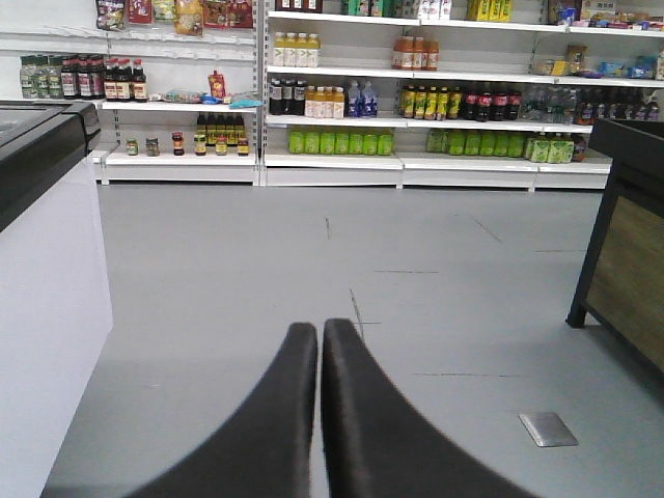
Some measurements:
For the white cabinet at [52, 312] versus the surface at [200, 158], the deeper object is the surface at [200, 158].
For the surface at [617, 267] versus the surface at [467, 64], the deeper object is the surface at [467, 64].
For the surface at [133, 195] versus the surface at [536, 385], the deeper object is the surface at [133, 195].
